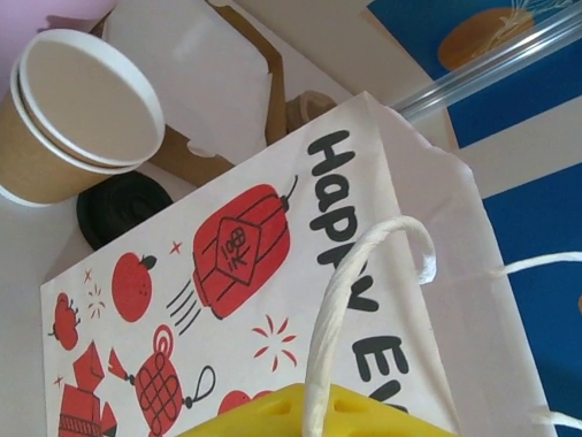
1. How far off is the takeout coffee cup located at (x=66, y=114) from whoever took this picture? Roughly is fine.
0.25 m from the camera.
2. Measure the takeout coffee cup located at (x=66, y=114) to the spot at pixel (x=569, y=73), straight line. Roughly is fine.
About 0.80 m, straight-line.
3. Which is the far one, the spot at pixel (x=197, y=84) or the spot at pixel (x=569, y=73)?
Probably the spot at pixel (x=569, y=73).
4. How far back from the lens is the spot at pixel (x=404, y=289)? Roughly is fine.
It's about 0.14 m away.
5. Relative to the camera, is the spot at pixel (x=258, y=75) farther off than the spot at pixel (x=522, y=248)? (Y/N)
N.
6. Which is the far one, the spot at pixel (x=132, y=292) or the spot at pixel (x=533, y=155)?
The farther one is the spot at pixel (x=533, y=155).
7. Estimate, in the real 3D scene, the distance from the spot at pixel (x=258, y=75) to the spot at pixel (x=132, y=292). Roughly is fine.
My estimate is 0.37 m.
